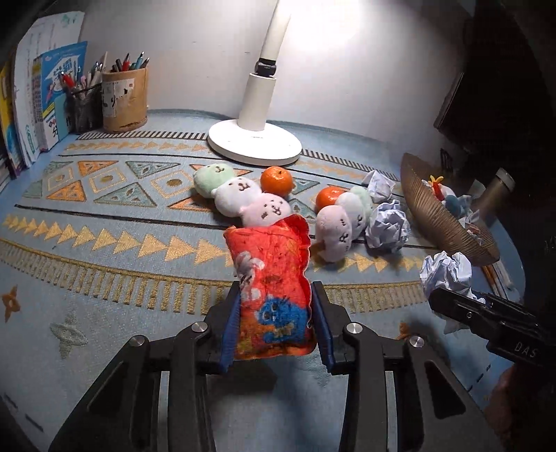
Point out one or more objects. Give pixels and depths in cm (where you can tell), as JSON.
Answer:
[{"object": "red plush pouch", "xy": [274, 278], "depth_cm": 10.9}, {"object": "metal bottle", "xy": [495, 189]}]

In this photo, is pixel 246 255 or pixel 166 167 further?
pixel 166 167

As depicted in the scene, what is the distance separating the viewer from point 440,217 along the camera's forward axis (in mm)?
222

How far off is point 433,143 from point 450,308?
1.800 ft

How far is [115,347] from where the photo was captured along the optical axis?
103 millimetres

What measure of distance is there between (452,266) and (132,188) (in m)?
0.327

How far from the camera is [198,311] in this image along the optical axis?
5.71 inches

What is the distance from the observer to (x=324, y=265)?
0.673 feet

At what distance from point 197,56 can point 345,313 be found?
0.457 meters

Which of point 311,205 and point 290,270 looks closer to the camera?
point 290,270

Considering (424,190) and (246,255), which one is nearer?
(246,255)

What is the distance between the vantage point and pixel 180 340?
6.8 cm

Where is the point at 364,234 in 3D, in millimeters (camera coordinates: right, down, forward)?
(111, 3, 254)

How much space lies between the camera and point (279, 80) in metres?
0.342

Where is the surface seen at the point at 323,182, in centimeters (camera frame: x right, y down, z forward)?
(7.2, -7.6, 31.3)

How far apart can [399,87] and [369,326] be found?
491mm

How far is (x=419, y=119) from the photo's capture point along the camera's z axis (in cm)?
39.5

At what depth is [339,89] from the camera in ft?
1.178
